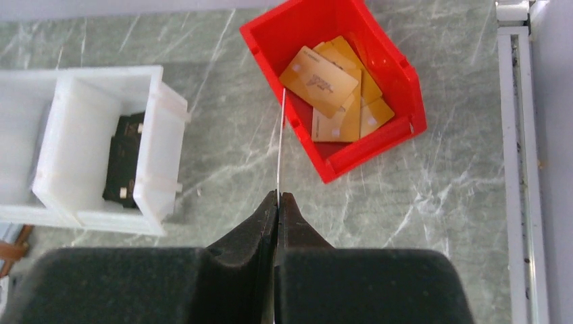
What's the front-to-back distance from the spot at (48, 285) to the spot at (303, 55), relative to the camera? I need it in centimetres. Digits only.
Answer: 32.7
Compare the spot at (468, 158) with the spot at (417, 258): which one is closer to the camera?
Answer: spot at (417, 258)
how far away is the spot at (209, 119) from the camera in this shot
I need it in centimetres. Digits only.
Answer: 37.6
